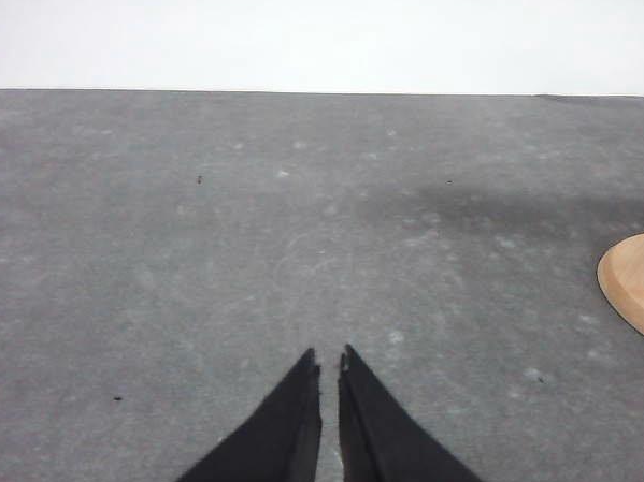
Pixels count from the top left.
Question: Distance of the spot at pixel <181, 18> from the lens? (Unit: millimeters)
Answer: 644 mm.

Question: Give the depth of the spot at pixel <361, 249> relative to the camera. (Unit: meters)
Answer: 0.370 m.

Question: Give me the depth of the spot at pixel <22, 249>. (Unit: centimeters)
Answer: 35.7 cm.

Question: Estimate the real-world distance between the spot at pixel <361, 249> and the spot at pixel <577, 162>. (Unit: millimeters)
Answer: 303 mm.

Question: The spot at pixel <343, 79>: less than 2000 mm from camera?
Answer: Yes.

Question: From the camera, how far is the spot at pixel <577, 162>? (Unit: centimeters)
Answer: 52.4 cm.

